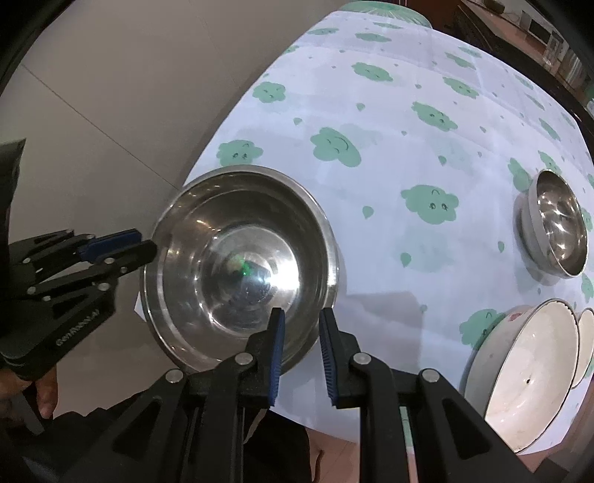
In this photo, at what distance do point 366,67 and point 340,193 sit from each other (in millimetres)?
247

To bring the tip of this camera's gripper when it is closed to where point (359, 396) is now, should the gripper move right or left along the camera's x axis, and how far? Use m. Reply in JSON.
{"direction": "right", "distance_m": 0.019}

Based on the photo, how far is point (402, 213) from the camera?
211 mm

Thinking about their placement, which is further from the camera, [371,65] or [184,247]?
[371,65]

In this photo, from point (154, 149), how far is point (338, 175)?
1.504 feet

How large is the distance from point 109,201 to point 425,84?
0.629m

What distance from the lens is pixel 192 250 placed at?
0.209 metres

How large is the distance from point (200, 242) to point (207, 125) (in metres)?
0.519

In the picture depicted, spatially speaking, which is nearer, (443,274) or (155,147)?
(443,274)

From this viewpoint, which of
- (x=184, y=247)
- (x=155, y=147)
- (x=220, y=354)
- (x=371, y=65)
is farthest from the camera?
(x=155, y=147)

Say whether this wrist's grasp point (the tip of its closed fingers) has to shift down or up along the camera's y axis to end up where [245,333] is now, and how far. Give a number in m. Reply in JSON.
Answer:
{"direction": "down", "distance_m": 0.035}

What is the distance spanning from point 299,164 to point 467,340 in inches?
10.25

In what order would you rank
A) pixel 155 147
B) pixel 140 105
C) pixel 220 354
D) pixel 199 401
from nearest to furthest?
pixel 199 401 → pixel 220 354 → pixel 140 105 → pixel 155 147

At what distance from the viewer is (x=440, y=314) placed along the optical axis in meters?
0.184

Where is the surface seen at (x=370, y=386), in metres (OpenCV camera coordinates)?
(0.022, 0.041, 0.061)

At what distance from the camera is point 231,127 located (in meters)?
0.275

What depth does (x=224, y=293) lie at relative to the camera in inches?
8.19

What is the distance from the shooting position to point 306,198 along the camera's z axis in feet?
0.533

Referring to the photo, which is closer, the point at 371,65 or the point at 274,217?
the point at 274,217

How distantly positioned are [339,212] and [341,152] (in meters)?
0.076

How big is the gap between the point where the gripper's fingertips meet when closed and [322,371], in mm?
94

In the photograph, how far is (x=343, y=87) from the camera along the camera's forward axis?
0.257 metres

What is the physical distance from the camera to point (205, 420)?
46 millimetres

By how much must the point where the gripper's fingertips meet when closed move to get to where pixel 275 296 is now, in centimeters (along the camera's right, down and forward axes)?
(-2.3, 0.0, 7.7)

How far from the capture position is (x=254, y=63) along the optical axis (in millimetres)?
575

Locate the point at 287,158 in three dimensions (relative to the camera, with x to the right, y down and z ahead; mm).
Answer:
(-13, -113, 246)

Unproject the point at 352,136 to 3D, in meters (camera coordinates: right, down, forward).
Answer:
(0.062, -0.140, 0.238)
